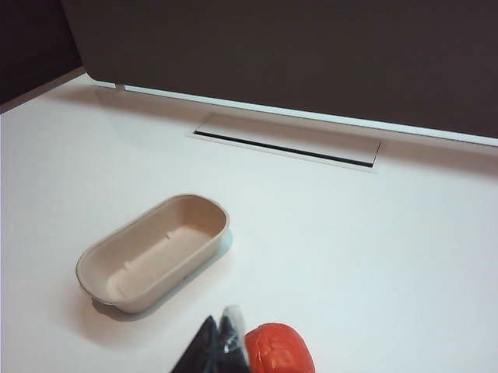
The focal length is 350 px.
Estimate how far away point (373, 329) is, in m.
0.384
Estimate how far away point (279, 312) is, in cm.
40.5
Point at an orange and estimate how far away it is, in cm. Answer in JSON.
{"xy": [280, 350], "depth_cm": 29.5}
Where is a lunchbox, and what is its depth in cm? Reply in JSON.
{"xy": [152, 252], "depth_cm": 48.8}
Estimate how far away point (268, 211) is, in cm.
54.3
